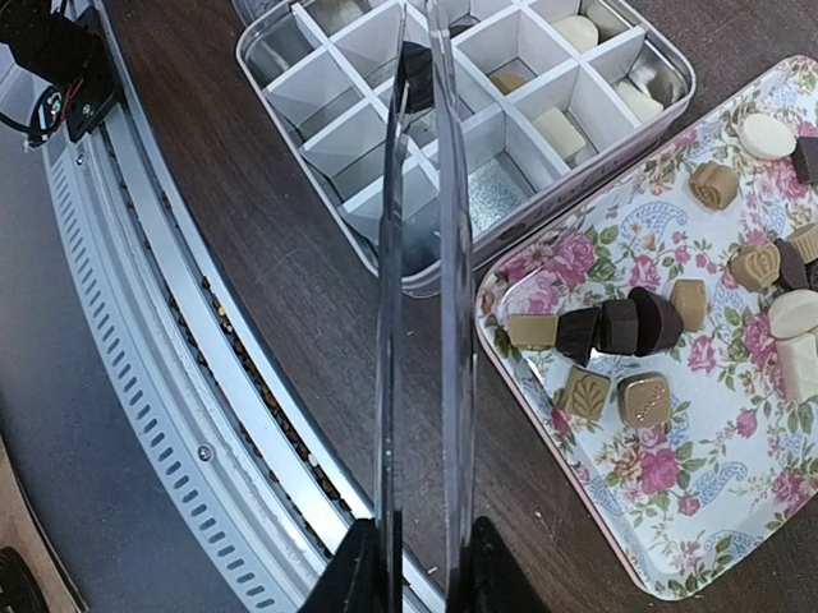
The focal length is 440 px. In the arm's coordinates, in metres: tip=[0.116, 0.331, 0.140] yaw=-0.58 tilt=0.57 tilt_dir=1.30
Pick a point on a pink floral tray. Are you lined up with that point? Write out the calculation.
Pink floral tray: pixel (688, 494)
Going straight down, the gripper lands at: (422, 535)
Gap right in the picture ≈ 0.121 m
Gap up in the picture ≈ -0.040 m (measured in the arm's xy plane; from this camera angle, the point appears above the landing spot)
Picture right, in the arm's axes = (cos(yaw), sin(yaw)) = (cos(-0.58), sin(-0.58)) = (0.836, -0.548)
Picture up, in the arm's axes = (-sin(yaw), cos(yaw)) = (0.548, 0.836)
Move = gap right × picture right + gap up × picture up = 0.121 × (0.836, -0.548) + (-0.040) × (0.548, 0.836) = (0.079, -0.100) m
Target = tip + move = (0.116, 0.331) + (0.079, -0.100) = (0.195, 0.231) m
Distance to move = √(0.079² + (-0.100)²) = 0.127 m
Lined up (within 0.02 m)? 0.127 ≥ 0.02, so no
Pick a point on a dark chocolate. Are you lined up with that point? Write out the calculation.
Dark chocolate: pixel (617, 337)
Going straight down, the gripper lands at: (422, 535)
Gap right in the picture ≈ 0.071 m
Gap up in the picture ≈ 0.047 m
Picture right, in the arm's axes = (cos(yaw), sin(yaw)) = (cos(-0.58), sin(-0.58)) = (0.836, -0.548)
Picture up, in the arm's axes = (-sin(yaw), cos(yaw)) = (0.548, 0.836)
Move = gap right × picture right + gap up × picture up = 0.071 × (0.836, -0.548) + 0.047 × (0.548, 0.836) = (0.085, 0.000) m
Target = tip + move = (0.116, 0.331) + (0.085, 0.000) = (0.201, 0.331) m
Distance to move = √(0.085² + 0.000²) = 0.085 m
Lined up (within 0.02 m)? 0.085 ≥ 0.02, so no
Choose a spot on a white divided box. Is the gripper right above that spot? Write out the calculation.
White divided box: pixel (506, 45)
Going straight down, the gripper lands at: (422, 535)
Gap right in the picture ≈ 0.033 m
Gap up in the picture ≈ 0.205 m
Picture right, in the arm's axes = (cos(yaw), sin(yaw)) = (cos(-0.58), sin(-0.58)) = (0.836, -0.548)
Picture up, in the arm's axes = (-sin(yaw), cos(yaw)) = (0.548, 0.836)
Move = gap right × picture right + gap up × picture up = 0.033 × (0.836, -0.548) + 0.205 × (0.548, 0.836) = (0.140, 0.153) m
Target = tip + move = (0.116, 0.331) + (0.140, 0.153) = (0.256, 0.484) m
Distance to move = √(0.140² + 0.153²) = 0.207 m
Lined up (within 0.02 m)? 0.207 ≥ 0.02, so no
